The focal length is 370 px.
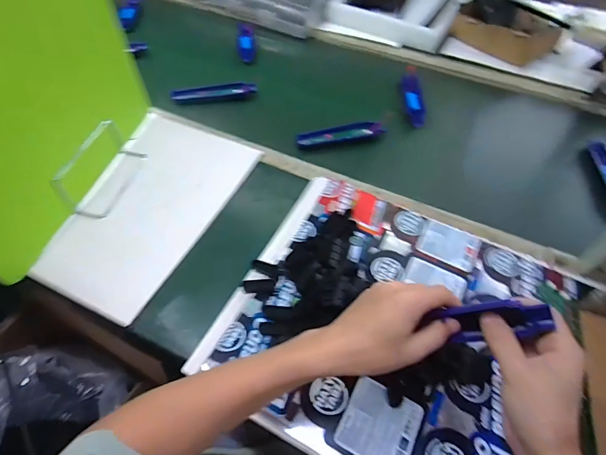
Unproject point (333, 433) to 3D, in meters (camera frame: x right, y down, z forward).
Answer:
(0.035, 0.233, 0.418)

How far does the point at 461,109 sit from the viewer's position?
833 mm

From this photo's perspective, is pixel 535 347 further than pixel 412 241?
No

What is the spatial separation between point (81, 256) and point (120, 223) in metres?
0.079

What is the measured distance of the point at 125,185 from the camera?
642 mm

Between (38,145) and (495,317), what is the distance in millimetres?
601

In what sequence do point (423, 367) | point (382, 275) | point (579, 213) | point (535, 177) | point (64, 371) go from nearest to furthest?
point (423, 367) < point (382, 275) < point (579, 213) < point (535, 177) < point (64, 371)

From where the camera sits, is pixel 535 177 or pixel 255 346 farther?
pixel 535 177

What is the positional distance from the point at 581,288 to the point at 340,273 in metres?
0.344

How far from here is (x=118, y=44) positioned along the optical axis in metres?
0.603

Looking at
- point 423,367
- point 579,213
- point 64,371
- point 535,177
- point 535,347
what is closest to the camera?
point 535,347

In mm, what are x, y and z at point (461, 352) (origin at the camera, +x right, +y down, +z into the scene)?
(197, 156, 460)

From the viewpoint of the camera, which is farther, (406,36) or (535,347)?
(406,36)

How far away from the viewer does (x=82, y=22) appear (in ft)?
1.718

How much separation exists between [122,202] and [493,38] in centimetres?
85.3

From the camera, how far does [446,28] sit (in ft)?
2.850

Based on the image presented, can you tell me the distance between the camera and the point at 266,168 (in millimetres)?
659

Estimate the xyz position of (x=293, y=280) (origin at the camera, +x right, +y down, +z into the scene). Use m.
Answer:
(-0.013, 0.075, 0.525)

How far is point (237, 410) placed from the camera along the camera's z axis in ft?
1.061

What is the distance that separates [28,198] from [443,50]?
2.909 ft

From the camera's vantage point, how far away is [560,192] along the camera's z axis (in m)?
0.715

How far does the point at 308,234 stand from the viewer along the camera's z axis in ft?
1.883

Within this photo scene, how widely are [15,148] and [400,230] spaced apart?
1.783 feet
